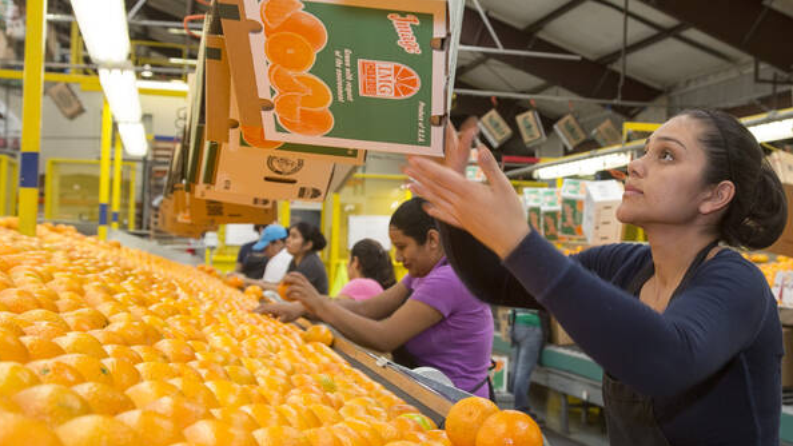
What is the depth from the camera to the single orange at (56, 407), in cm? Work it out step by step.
Edge pixels: (13, 397), (91, 412)
Physical size parallel to the image plane ≈ 10.4 cm
Size in pixels = sqrt((91 - 13)^2 + (412 - 397)^2) = 79 px
Focal length ≈ 730 px
Distance = focal length * physical size / size in pixels = 730 * 10.4 / 79 = 96.1 cm
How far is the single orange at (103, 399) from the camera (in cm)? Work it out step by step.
Edge pixels: (75, 392), (132, 402)
Physical size parallel to the image plane ≈ 8.6 cm
Size in pixels = sqrt((132 - 75)^2 + (402 - 392)^2) = 58 px
Distance = focal length * physical size / size in pixels = 730 * 8.6 / 58 = 108.2 cm
